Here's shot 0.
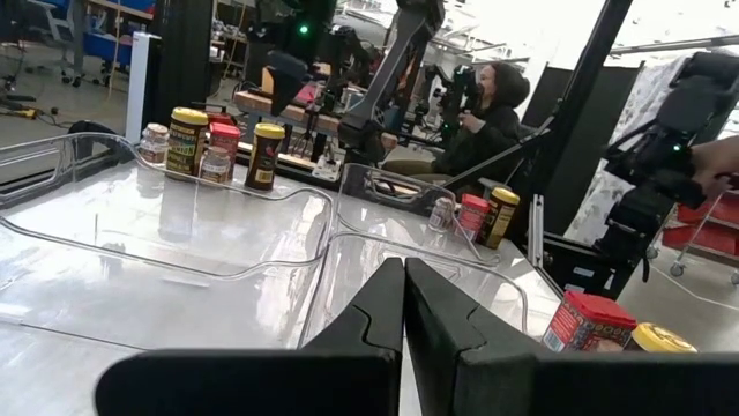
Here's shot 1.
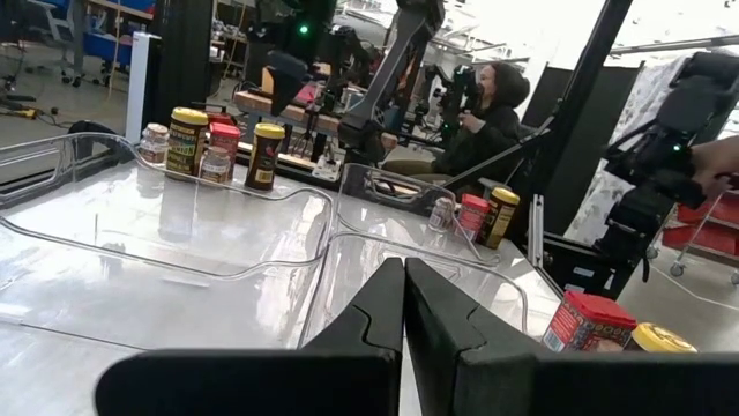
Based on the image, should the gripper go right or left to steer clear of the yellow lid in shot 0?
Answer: left
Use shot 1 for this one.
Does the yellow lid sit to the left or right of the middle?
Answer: right
